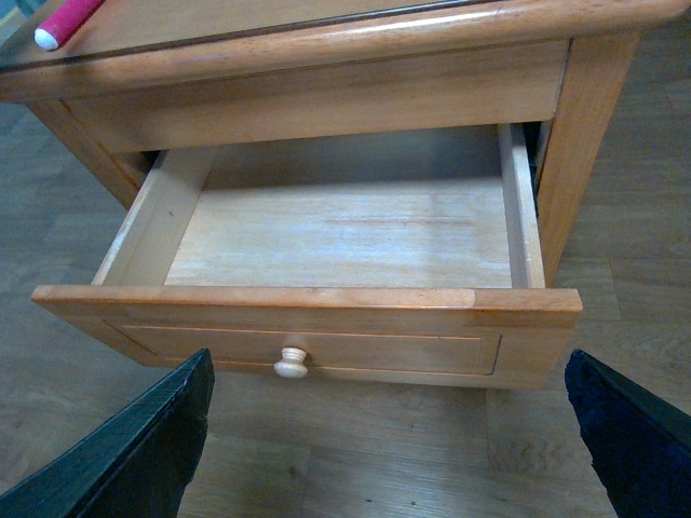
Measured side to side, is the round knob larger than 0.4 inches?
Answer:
Yes.
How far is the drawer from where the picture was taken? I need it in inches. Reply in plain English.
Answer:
The camera is 11.9 inches from the drawer.
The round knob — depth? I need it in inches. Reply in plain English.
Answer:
That's 12.3 inches.
